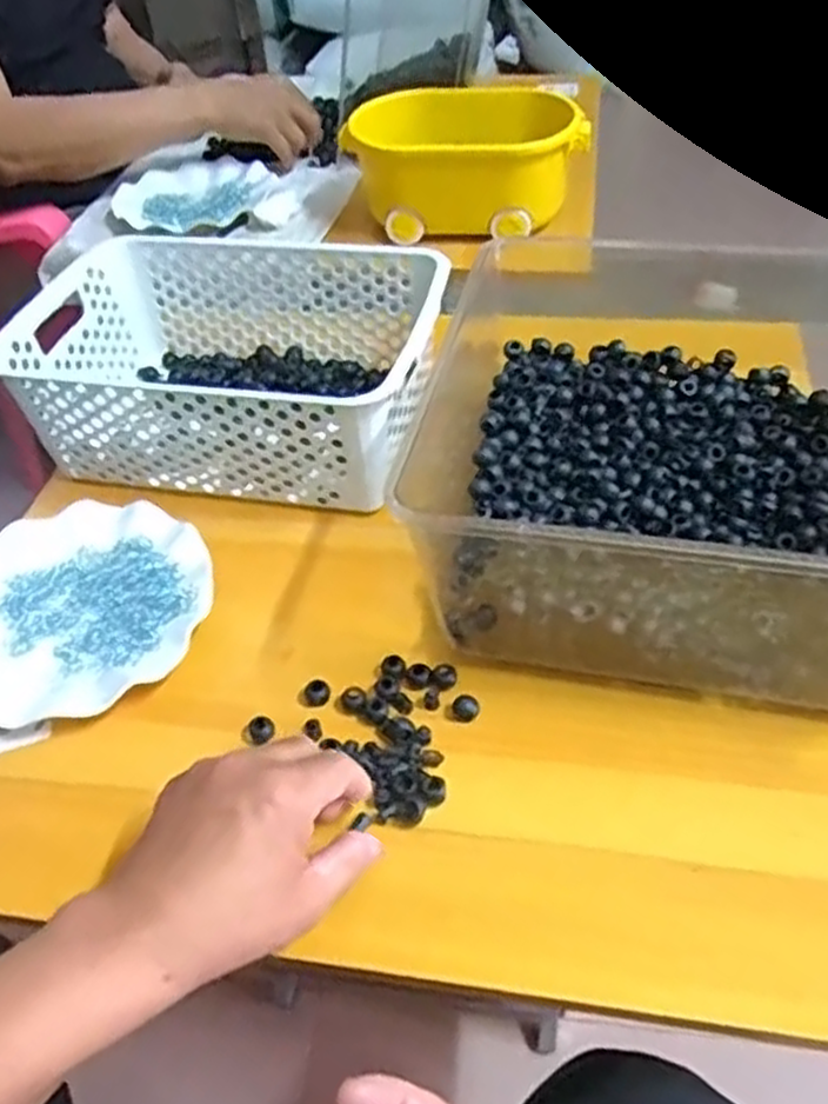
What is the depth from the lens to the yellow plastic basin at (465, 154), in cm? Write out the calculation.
Opposite edges: (338, 145), (592, 126)
Physical span parallel to the image plane ≈ 26.9 cm
Span in the image = √((592 − 338)² + (145 − 126)²) = 255 px
Focal length ≈ 870 px
Distance = focal length × physical span ÷ span in the image = 870 × 26.9 ÷ 255 = 91.8 cm
